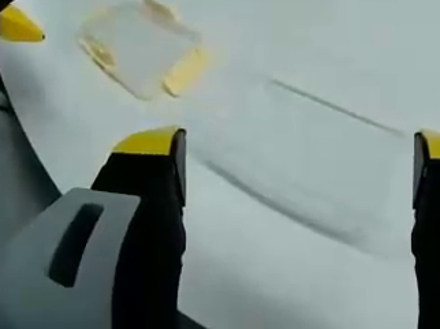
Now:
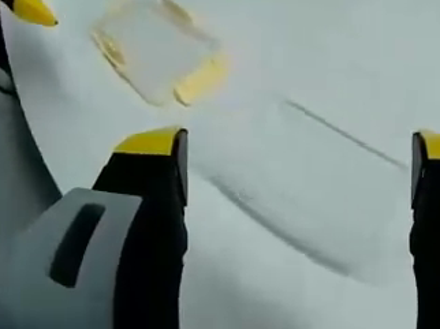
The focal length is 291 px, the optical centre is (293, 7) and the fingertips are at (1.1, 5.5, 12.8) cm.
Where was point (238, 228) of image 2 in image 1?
[237, 208]
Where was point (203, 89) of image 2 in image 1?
[190, 79]
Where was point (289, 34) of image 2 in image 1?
[268, 21]
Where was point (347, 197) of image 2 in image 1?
[343, 168]
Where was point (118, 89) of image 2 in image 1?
[108, 89]
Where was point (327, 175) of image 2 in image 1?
[320, 148]
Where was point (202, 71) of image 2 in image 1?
[187, 62]
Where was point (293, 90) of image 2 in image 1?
[277, 71]
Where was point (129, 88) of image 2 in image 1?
[118, 86]
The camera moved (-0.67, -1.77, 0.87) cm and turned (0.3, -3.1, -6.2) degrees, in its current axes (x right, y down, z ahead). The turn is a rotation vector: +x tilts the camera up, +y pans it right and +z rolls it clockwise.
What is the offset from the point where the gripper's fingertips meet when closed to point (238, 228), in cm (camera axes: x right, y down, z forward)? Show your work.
Same point in image 1: (237, 208)
Lens distortion: too large to triangulate
Depth ~ 16.2 cm
Right of the camera ~ -4.0 cm
Down from the camera ~ 16.0 cm
Offset = (right, down, depth) - fingertips = (-4.0, 16.0, 16.2) - (1.1, 5.5, 12.8) = (-5.1, 10.5, 3.4) cm
Between the fingers? no
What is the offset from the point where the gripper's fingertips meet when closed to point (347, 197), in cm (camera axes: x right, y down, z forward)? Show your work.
Same point in image 1: (343, 168)
Lens distortion: too large to triangulate
Depth ~ 19.0 cm
Right of the camera ~ 4.2 cm
Down from the camera ~ 14.9 cm
Offset = (right, down, depth) - fingertips = (4.2, 14.9, 19.0) - (1.1, 5.5, 12.8) = (3.1, 9.4, 6.2) cm
Between the fingers? no
